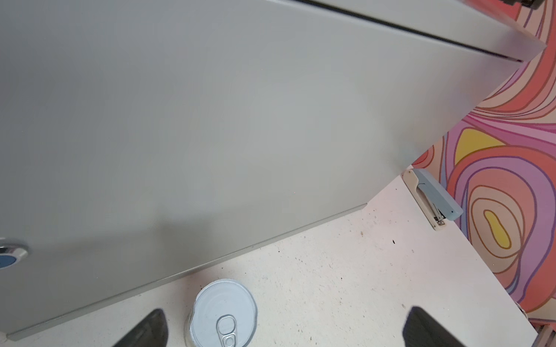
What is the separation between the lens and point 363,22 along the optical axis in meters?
0.13

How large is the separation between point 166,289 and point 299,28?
1.060ft

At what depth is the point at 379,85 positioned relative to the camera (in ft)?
0.61

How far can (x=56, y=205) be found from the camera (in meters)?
0.14

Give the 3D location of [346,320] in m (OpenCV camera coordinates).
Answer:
(0.108, 0.215, 0.377)

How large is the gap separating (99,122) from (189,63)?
4.6 cm

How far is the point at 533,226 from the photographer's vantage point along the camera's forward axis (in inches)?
21.28

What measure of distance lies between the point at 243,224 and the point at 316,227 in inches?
8.18

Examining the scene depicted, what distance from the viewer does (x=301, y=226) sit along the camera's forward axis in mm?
419

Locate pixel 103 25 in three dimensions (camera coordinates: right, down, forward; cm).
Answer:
(-5.7, -4.5, 8.5)

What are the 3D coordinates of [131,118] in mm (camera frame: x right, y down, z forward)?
(-66, -23, 117)

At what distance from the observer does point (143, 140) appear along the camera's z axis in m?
0.13

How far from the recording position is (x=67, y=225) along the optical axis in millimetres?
155

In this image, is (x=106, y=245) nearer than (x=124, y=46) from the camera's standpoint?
No

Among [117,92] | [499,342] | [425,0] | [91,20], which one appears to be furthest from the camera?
[499,342]

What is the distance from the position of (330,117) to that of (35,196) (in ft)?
0.59

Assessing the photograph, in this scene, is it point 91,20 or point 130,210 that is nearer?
point 91,20

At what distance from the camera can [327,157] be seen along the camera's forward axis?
24.5 centimetres

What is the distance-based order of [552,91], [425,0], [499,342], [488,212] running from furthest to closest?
1. [488,212]
2. [552,91]
3. [499,342]
4. [425,0]

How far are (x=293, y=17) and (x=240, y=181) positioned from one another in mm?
125

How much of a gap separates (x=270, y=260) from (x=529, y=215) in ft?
1.99

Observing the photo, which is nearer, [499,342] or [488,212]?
[499,342]

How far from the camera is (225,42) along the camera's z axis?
0.352 feet
